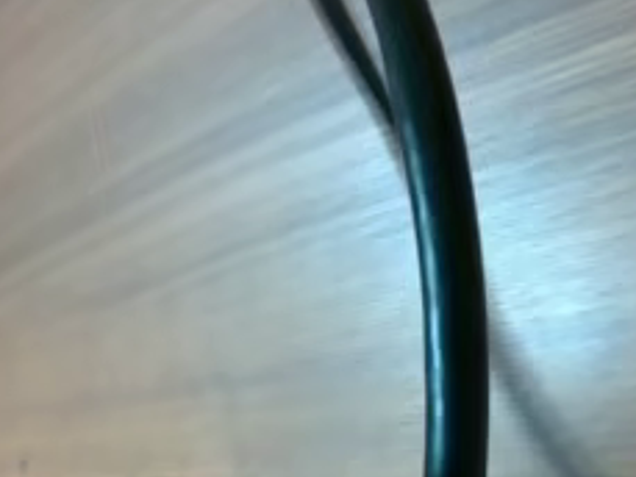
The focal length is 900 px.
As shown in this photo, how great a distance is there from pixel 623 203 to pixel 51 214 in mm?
337

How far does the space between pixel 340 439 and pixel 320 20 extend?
0.527ft

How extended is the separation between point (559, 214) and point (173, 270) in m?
0.207

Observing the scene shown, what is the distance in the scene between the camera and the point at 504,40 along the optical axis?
29.3 cm

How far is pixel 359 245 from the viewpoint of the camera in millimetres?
340

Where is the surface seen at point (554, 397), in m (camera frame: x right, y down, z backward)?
(0.076, 0.051, -0.278)

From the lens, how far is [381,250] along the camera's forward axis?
0.332 meters

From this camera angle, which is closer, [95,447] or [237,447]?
[237,447]

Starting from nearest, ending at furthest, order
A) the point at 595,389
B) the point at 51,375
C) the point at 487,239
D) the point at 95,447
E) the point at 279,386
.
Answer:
the point at 595,389, the point at 487,239, the point at 279,386, the point at 95,447, the point at 51,375

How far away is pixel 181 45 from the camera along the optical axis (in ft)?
1.371

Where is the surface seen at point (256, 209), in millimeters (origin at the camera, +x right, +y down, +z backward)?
(-24, -11, -383)

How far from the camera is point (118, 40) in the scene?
454 millimetres

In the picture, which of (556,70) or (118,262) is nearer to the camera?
(556,70)

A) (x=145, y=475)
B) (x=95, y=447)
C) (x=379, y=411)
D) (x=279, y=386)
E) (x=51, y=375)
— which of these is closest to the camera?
(x=379, y=411)

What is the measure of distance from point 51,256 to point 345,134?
9.01 inches

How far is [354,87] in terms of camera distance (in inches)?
13.45

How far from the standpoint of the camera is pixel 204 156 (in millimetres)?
408

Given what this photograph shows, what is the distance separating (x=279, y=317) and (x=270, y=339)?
11 millimetres

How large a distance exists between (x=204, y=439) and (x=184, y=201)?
10.8 cm

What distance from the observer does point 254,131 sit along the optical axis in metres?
0.384

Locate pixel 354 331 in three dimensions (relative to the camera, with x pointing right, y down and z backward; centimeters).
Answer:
(1.4, 3.6, -34.3)

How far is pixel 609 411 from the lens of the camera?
0.264 m
